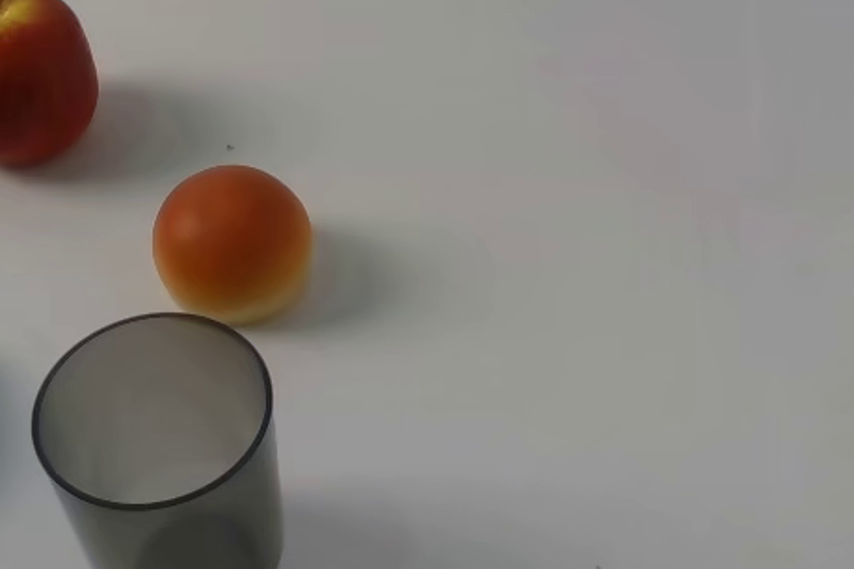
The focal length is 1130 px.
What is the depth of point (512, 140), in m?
0.538
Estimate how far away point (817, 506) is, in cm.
41.8
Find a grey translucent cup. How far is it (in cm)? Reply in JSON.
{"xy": [162, 462], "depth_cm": 39.6}
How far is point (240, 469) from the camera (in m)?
0.316
